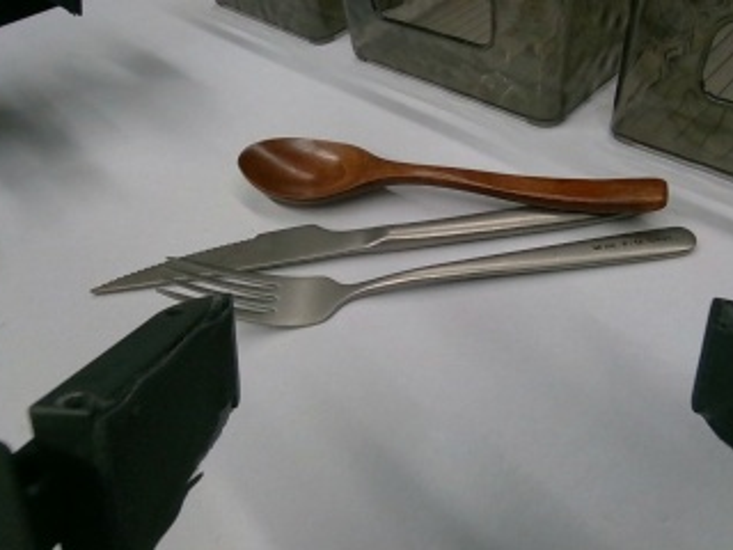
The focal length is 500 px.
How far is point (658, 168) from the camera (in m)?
0.210
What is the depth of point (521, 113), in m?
0.245
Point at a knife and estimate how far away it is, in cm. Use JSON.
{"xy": [308, 244], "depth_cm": 20.4}
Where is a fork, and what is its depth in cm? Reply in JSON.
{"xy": [280, 301], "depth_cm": 18.9}
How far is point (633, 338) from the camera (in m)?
0.159
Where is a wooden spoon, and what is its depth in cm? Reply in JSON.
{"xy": [305, 170], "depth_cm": 22.2}
